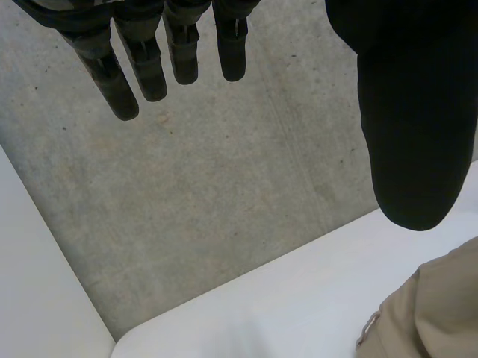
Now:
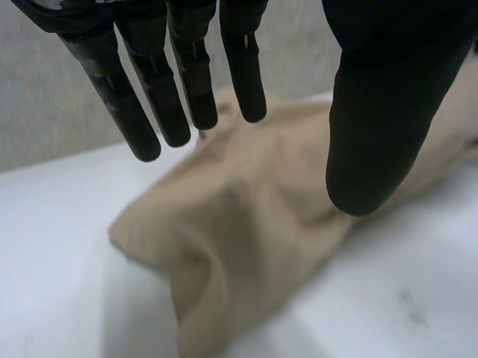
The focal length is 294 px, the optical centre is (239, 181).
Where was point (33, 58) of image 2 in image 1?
[187, 205]
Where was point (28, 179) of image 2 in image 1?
[198, 322]
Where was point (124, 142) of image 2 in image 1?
[269, 263]
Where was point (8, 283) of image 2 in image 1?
out of view
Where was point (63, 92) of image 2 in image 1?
[212, 228]
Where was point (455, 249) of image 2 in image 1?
out of view
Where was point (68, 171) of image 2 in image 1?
[231, 309]
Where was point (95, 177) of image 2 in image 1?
[262, 321]
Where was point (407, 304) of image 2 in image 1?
out of view
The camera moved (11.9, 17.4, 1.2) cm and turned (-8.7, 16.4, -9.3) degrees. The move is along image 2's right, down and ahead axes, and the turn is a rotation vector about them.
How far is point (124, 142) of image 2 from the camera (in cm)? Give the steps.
Same point in image 1: (269, 263)
Lens distortion: small
Without the rotation = (269, 263) rotated by (8.7, -16.4, 9.3) degrees = (175, 214)
Disparity in y = 214 - 142 = 72 px
Pixels from centre = 214 - 181 = 33 px
Depth = (focal length * move down - pixels from centre * move ahead) / disparity = (294 * 17.4 - 33 * 1.2) / 72 = (5115.6 - 39.6) / 72 = 5076 / 72 = 70.5 cm
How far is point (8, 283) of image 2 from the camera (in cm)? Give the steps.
Same point in image 1: out of view, so can't triangulate
Estimated depth ≈ 35.2 cm
